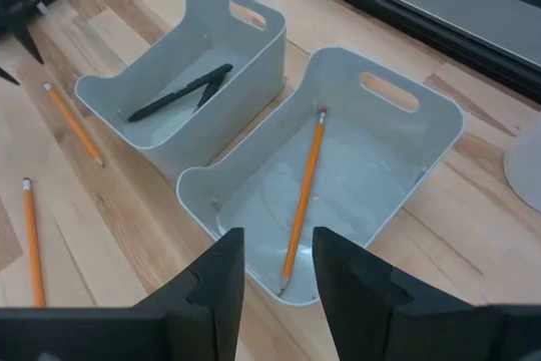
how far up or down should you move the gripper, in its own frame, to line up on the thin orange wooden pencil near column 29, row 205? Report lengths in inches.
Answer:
down 3.8 in
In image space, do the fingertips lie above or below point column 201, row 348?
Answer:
above
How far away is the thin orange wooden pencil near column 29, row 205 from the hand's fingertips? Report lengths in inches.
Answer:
14.2 in
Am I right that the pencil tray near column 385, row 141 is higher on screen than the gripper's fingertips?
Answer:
yes
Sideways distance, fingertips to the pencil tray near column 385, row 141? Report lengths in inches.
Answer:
right 4.9 in
